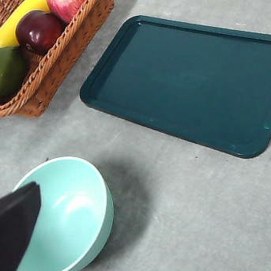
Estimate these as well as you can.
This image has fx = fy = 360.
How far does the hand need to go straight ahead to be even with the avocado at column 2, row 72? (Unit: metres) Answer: 0.370
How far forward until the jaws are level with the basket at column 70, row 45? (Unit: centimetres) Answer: 40.2
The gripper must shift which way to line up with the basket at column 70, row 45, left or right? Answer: left
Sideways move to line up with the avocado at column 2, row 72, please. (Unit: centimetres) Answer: 23.0 to the left
